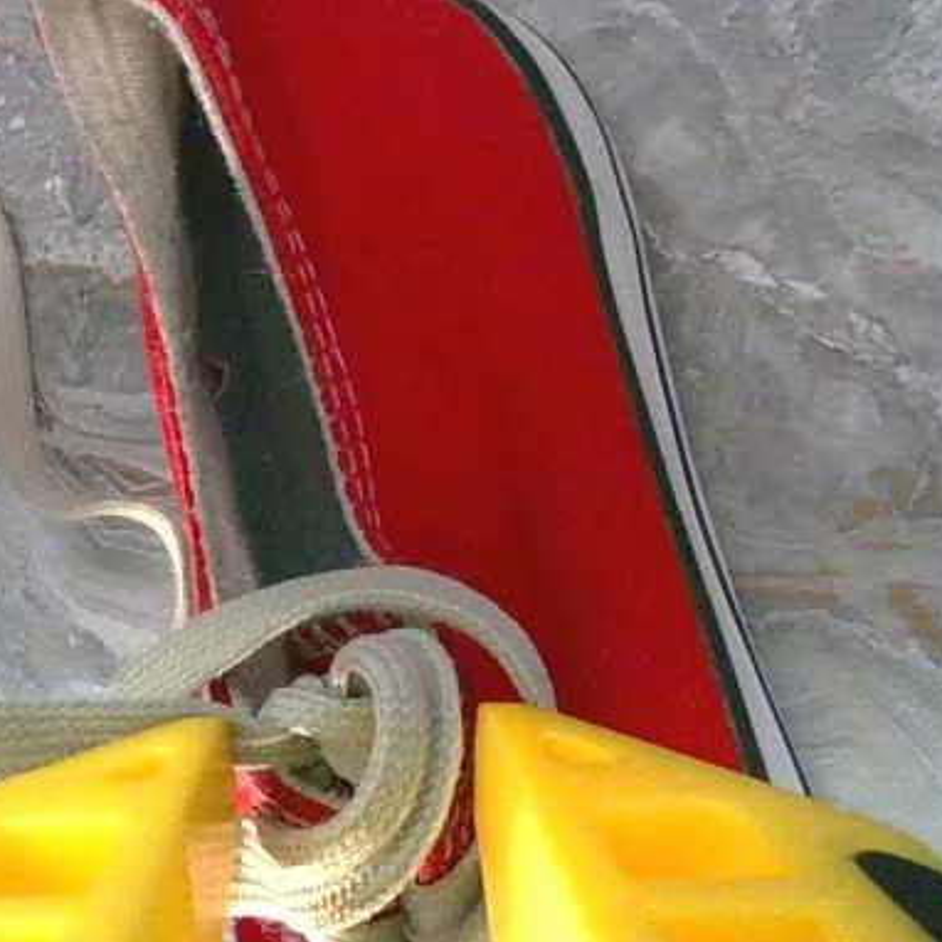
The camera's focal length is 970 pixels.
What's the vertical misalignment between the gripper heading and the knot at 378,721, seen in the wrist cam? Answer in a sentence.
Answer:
The tool-frame vertical offset from the gripper line to the knot at 378,721 comes out to 2 millimetres up.
